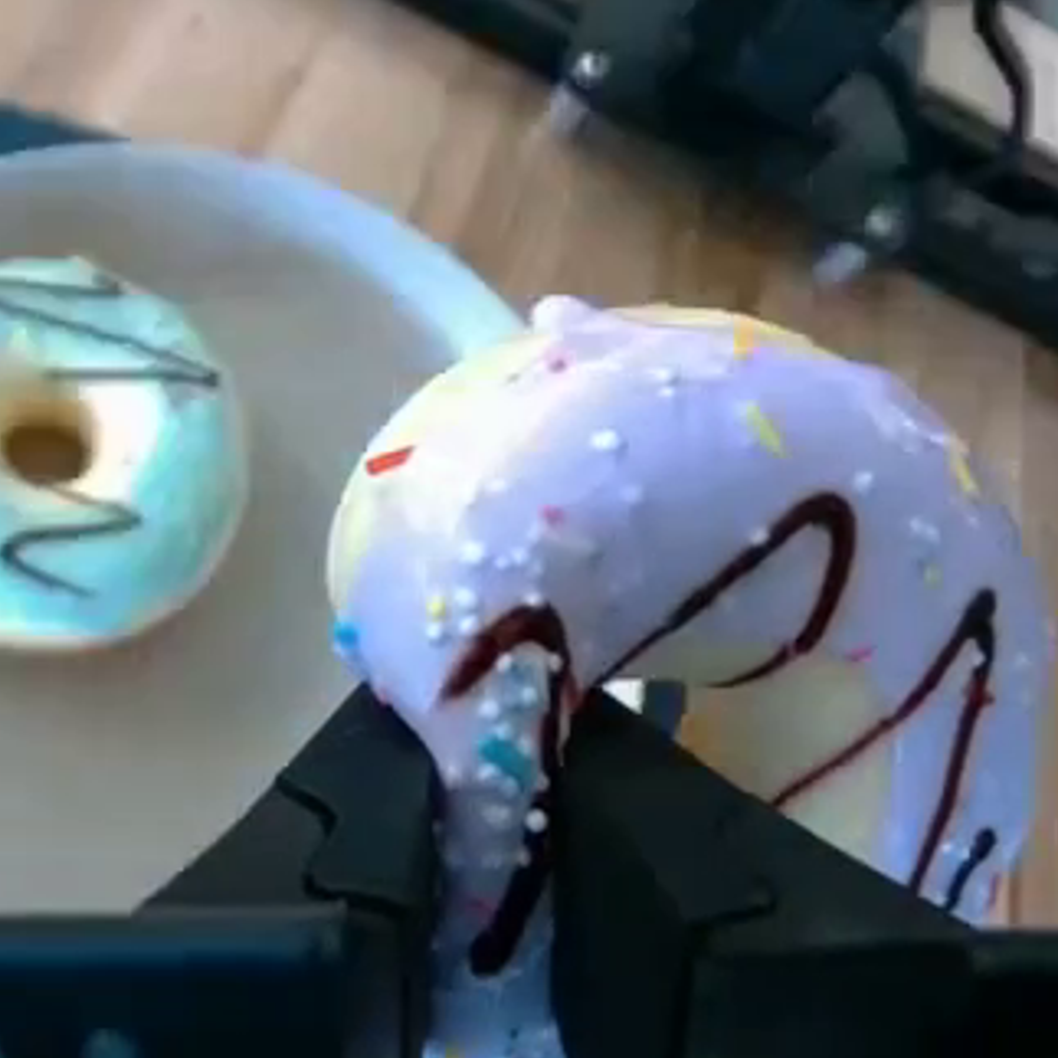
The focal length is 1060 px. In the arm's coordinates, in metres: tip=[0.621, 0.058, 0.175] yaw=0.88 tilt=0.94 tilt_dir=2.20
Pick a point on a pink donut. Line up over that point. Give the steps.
Pink donut: at (722, 637)
Where the gripper would land: (499, 711)
Gap right in the picture ≈ 0.014 m
Gap up in the picture ≈ 0.001 m
Picture right, in the arm's axes = (cos(yaw), sin(yaw)) = (cos(0.88), sin(0.88)) = (0.637, 0.771)
Picture up, in the arm's axes = (-sin(yaw), cos(yaw)) = (-0.771, 0.637)
Move = gap right × picture right + gap up × picture up = 0.014 × (0.637, 0.771) + 0.001 × (-0.771, 0.637) = (0.008, 0.011) m
New position = tip + move = (0.621, 0.058) + (0.008, 0.011) = (0.629, 0.069) m
Distance to move = √(0.008² + 0.011²) = 0.014 m
Lined up before the move (within 0.02 m)? 0.014 < 0.02, so yes
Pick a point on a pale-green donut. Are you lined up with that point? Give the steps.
Pale-green donut: at (31, 450)
Where the gripper would land: (499, 711)
Gap right in the picture ≈ -0.059 m
Gap up in the picture ≈ 0.087 m
Picture right, in the arm's axes = (cos(yaw), sin(yaw)) = (cos(0.88), sin(0.88)) = (0.637, 0.771)
Picture up, in the arm's axes = (-sin(yaw), cos(yaw)) = (-0.771, 0.637)
Move = gap right × picture right + gap up × picture up = -0.059 × (0.637, 0.771) + 0.087 × (-0.771, 0.637) = (-0.105, 0.010) m
New position = tip + move = (0.621, 0.058) + (-0.105, 0.010) = (0.516, 0.068) m
Distance to move = √((-0.105)² + 0.010²) = 0.105 m
Lined up (within 0.02 m)? 0.105 ≥ 0.02, so no
